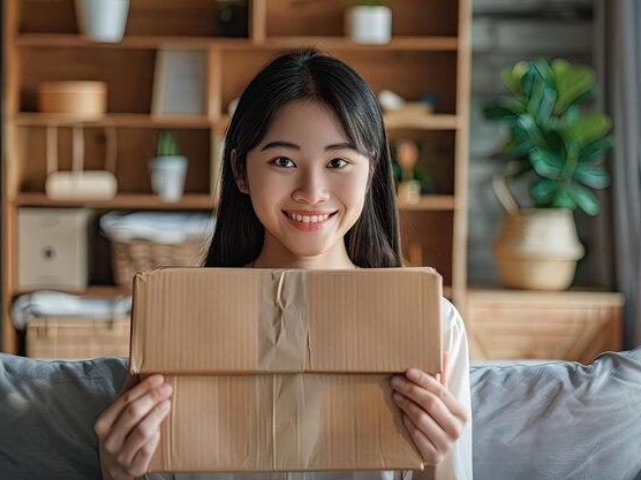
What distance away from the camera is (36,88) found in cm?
460

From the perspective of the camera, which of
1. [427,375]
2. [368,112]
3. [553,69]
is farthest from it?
[553,69]

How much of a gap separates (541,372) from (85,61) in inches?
126

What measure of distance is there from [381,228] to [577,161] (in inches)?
98.1

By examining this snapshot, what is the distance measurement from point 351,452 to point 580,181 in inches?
135

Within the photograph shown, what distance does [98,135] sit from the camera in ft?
15.2

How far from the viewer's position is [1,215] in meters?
4.36

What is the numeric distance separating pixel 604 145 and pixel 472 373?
2.44 meters

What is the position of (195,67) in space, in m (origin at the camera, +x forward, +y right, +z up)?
(4.42, -0.50, 0.69)

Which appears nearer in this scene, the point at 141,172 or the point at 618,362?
the point at 618,362

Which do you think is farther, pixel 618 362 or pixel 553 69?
pixel 553 69

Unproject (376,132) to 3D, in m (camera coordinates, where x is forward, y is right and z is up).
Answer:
(1.68, 0.08, 0.16)

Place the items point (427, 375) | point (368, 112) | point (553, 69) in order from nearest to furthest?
point (427, 375)
point (368, 112)
point (553, 69)

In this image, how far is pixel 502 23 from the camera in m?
4.61

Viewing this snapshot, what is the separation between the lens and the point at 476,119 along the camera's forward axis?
4.65 m

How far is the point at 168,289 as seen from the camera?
51.5 inches

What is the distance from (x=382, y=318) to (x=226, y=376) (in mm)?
196

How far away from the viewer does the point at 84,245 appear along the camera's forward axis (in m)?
4.39

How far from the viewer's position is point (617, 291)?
4.34 metres

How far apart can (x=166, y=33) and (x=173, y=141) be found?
459 mm

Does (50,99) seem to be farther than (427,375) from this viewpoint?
Yes

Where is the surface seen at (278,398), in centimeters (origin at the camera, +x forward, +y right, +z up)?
(131, -5, -19)

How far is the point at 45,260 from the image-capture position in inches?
171
